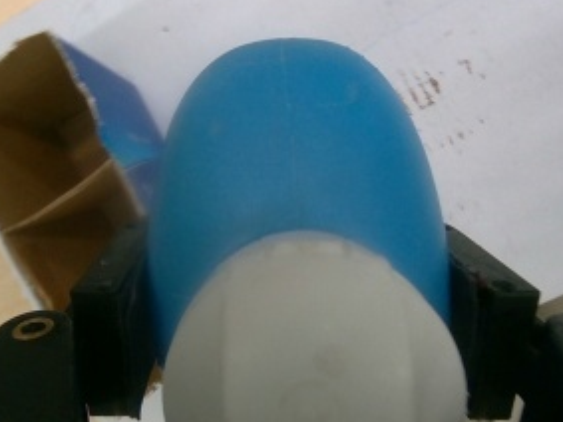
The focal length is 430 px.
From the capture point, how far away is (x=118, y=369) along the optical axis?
70mm

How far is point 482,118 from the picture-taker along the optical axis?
430mm

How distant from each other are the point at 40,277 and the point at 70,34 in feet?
0.847

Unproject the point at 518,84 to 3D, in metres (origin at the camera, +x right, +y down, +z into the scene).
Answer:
(0.221, -0.119, 0.427)

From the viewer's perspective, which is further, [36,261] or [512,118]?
[512,118]

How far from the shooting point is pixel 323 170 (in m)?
0.073

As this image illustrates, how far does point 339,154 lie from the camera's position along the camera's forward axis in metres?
0.075

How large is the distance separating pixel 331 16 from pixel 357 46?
38 mm

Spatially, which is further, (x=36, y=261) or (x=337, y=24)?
(x=337, y=24)

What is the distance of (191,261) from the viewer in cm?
7.3

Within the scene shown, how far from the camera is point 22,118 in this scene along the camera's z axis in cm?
35.7

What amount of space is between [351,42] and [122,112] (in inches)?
8.95

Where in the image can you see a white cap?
(317, 357)

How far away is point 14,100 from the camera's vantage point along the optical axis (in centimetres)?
32.3

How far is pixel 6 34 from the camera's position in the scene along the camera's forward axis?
423 millimetres

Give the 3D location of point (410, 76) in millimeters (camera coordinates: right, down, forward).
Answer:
(122, -128, 426)

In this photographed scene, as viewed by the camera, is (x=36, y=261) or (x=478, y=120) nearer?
(x=36, y=261)
